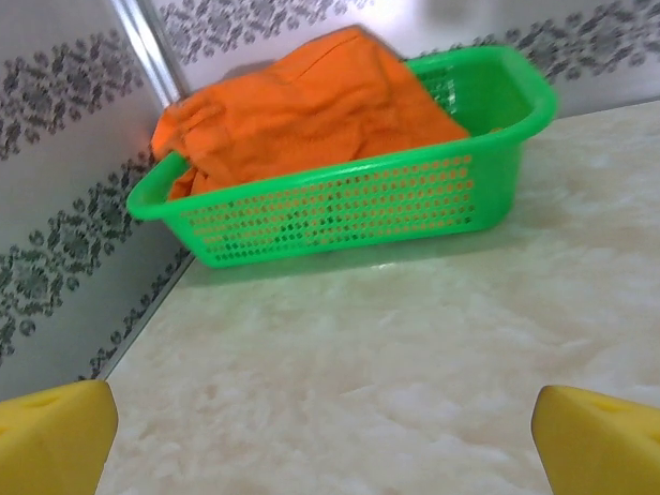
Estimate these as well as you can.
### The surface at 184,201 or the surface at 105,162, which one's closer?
the surface at 184,201

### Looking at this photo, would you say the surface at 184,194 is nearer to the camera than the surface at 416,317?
nope

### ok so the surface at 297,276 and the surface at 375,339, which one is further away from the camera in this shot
the surface at 297,276

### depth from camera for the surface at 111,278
45.1 centimetres

